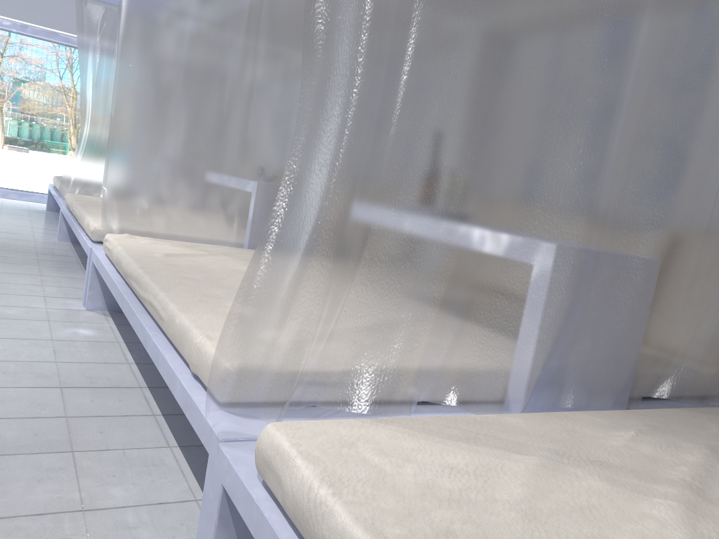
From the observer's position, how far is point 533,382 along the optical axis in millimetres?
1451

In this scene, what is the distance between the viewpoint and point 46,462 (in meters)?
1.54

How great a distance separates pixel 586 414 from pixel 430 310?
0.43 metres

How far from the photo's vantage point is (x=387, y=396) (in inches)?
48.9

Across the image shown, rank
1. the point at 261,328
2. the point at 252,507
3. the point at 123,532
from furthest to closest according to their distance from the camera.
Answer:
the point at 123,532
the point at 261,328
the point at 252,507

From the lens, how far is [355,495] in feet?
2.67

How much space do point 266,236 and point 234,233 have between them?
2.22 metres

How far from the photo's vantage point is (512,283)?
4.70 feet

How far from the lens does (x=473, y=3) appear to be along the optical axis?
121 centimetres

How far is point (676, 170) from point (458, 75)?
729 millimetres

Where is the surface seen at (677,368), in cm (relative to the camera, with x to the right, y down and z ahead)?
(93, 29, 182)

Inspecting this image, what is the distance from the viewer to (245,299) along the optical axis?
1161 millimetres

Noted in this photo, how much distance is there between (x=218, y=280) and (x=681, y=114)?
151cm

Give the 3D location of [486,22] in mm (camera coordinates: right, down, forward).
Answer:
(251, -487, 1225)

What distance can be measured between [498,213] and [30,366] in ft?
5.61

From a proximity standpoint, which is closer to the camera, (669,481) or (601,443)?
(669,481)

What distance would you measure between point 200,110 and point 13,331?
137 centimetres

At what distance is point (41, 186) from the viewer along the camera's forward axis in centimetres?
891

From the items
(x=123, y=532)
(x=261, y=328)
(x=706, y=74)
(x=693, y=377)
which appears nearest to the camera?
(x=261, y=328)

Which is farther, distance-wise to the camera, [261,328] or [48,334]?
[48,334]

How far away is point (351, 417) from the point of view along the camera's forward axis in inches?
54.1

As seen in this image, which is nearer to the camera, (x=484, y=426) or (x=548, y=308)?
(x=484, y=426)

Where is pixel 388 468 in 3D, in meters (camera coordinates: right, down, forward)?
(0.04, 0.29, 0.91)
